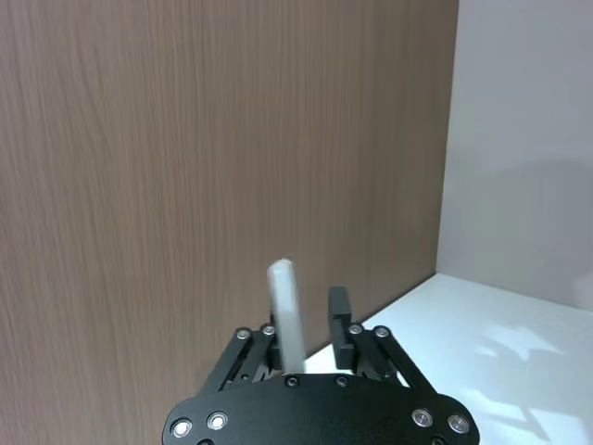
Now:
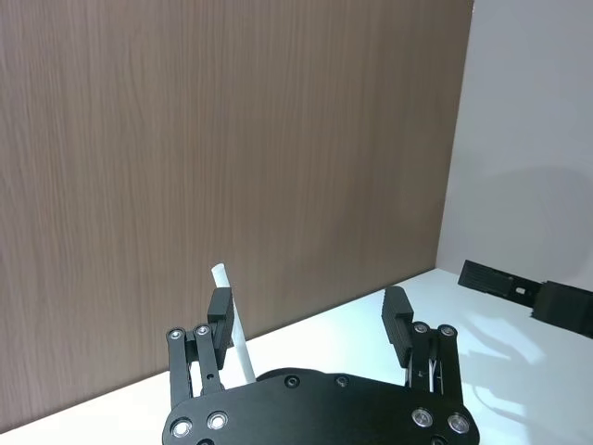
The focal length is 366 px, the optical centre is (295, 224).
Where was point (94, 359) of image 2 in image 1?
out of view
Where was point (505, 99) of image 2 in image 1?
[501, 91]
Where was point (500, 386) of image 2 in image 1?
[553, 416]
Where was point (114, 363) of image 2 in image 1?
out of view
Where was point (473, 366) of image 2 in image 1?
[514, 393]
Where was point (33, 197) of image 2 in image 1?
out of view
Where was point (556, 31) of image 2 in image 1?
[552, 17]
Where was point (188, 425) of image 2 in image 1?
on the gripper
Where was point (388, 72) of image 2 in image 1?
[385, 67]
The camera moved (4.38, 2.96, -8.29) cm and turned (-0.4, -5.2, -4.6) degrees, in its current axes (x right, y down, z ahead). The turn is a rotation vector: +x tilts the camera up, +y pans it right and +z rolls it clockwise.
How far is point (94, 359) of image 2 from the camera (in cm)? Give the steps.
Match in image 1: out of view, so can't triangulate
Depth ≈ 39.2 cm
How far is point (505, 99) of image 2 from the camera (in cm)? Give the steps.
Match in image 1: (501, 91)
Lens distortion: small
With the camera's turn undone = (501, 91) rotated by (0.4, 5.2, 4.6) degrees = (559, 99)
Disparity in x = 559 − 505 = 54 px
Pixels from centre = 559 − 295 = 264 px
Depth = (focal length × move right − pixels from centre × move ahead) ÷ disparity = (366 × 4.38 − 264 × (-8.29)) ÷ 54 = (1603.08 − (-2188.56)) ÷ 54 = 3791.64 ÷ 54 = 70.2 cm
